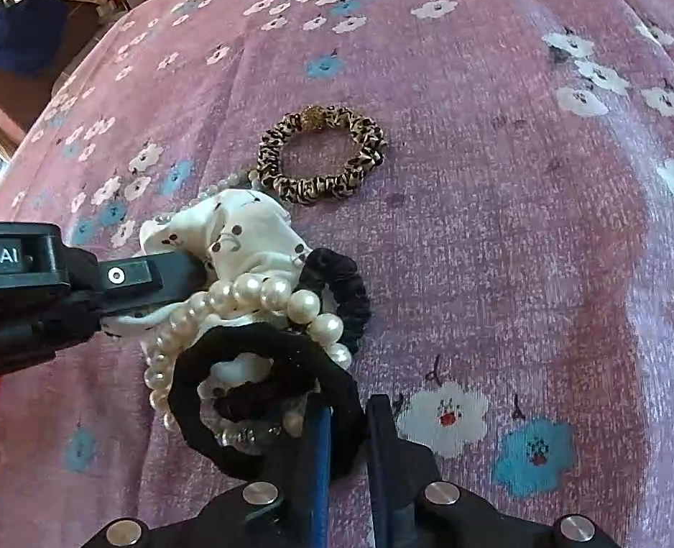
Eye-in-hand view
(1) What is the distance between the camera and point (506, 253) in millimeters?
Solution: 137 millimetres.
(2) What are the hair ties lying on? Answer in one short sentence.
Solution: They are lying on a pinkish-purple cloth with white and blue flowers.
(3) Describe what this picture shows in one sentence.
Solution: Black gripper jaws are near a pile of scrunchies and pearl-like beads on a floral cloth, with a leopard-print scrunchie lying just beyond the pile.
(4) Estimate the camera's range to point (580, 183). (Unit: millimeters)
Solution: About 137 millimetres.
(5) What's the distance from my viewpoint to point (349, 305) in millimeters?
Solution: 140 millimetres.
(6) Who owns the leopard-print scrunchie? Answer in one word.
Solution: Unknown
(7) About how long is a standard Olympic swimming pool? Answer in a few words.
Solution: 50 metres long
